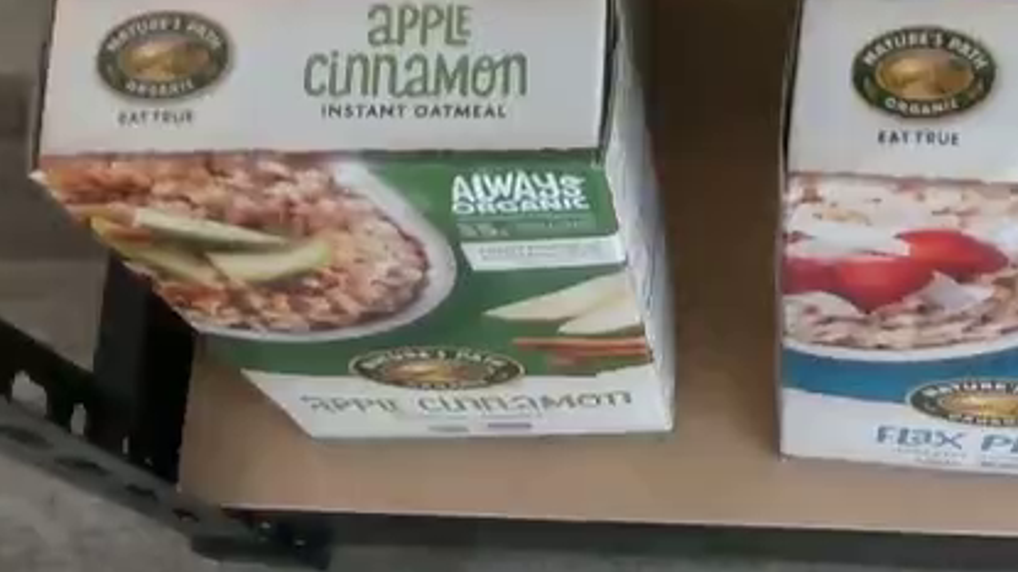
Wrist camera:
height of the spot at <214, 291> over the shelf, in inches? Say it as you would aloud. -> Six inches.
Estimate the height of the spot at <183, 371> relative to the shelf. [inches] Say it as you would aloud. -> Zero inches.
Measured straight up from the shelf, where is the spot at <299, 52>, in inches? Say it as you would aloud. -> Eight inches.
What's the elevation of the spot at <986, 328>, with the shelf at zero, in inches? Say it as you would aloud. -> Five inches.
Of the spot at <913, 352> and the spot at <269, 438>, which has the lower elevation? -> The spot at <269, 438>.
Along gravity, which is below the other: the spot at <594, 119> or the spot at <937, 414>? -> The spot at <937, 414>.
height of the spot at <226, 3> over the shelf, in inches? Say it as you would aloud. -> Eight inches.
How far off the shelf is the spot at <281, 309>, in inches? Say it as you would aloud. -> Five inches.
